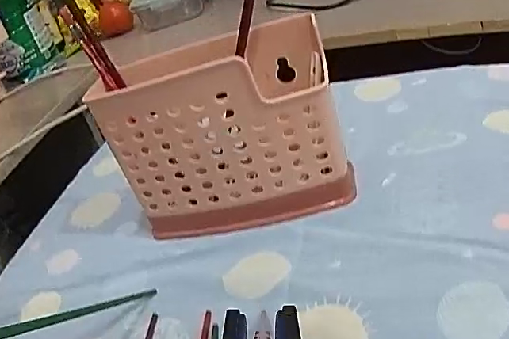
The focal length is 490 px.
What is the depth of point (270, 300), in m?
0.340
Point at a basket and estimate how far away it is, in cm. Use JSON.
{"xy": [221, 142], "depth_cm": 37.0}
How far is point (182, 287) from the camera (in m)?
0.378
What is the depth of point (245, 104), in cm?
34.9
